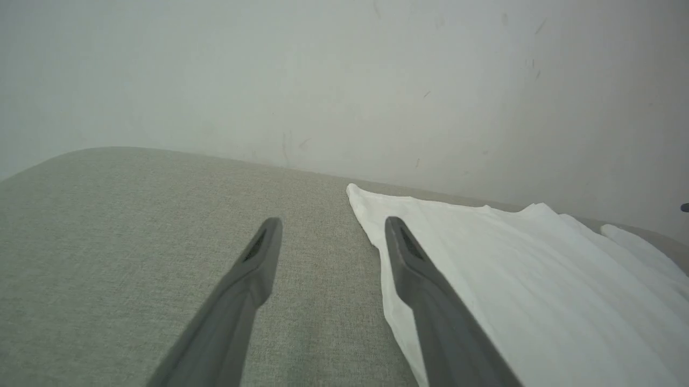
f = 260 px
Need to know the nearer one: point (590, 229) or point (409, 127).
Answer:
It looks like point (590, 229) is nearer.
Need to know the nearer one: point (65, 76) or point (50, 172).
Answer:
It looks like point (50, 172) is nearer.
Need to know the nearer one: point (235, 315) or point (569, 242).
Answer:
It looks like point (235, 315) is nearer.
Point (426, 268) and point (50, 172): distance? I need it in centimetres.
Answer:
Around 40.6 centimeters, point to point.
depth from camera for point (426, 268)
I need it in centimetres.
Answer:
Maybe 7.7 centimeters.
